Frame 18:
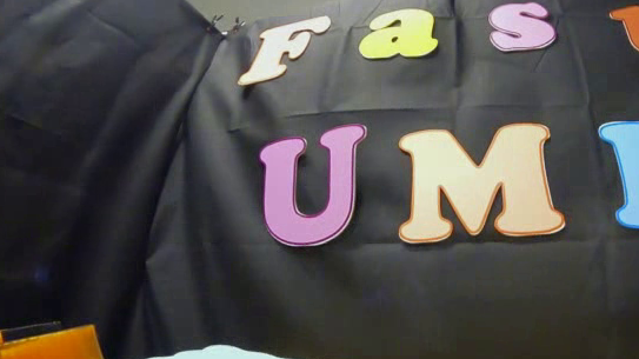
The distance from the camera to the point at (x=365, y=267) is 85.0 cm.
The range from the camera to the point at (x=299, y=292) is 88.9 cm.
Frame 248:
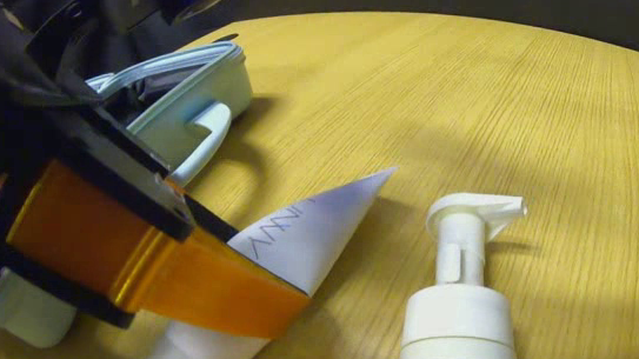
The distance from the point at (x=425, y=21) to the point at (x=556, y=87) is 30.4 cm.
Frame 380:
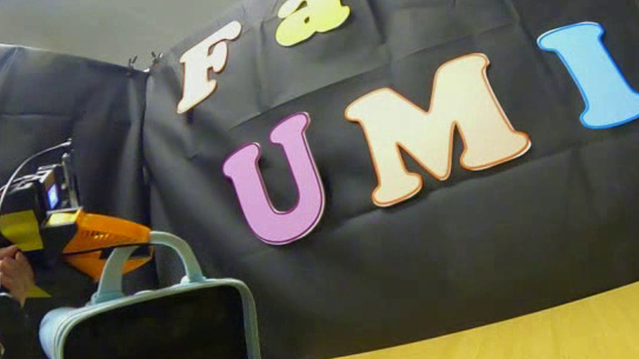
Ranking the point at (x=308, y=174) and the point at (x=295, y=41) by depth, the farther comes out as the point at (x=295, y=41).
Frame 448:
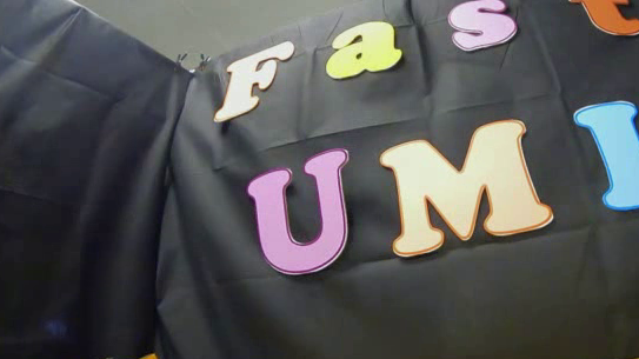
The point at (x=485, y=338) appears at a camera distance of 68.3 cm.
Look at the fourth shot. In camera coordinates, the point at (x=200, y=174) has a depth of 117.8 cm.
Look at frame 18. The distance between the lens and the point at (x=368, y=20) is 120.7 cm.
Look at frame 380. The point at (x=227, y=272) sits 103.8 cm from the camera.
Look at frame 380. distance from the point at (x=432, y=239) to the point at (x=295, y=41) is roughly 79.8 cm
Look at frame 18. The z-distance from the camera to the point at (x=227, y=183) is 105.8 cm.
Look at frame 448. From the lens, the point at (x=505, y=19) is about 101.3 cm away.
